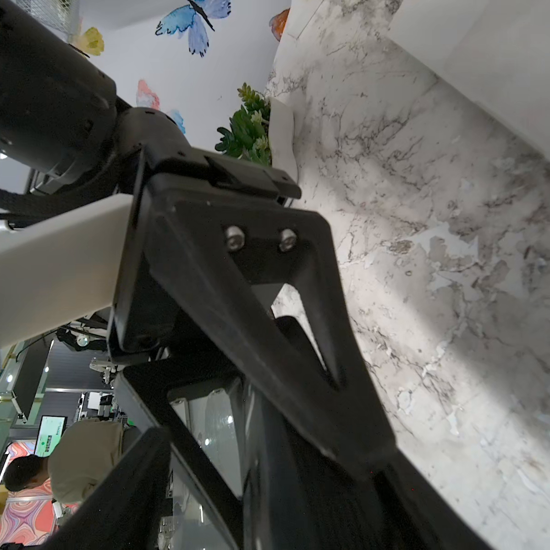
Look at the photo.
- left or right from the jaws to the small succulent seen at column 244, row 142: left
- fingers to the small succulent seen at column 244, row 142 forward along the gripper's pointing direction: 13.1 in
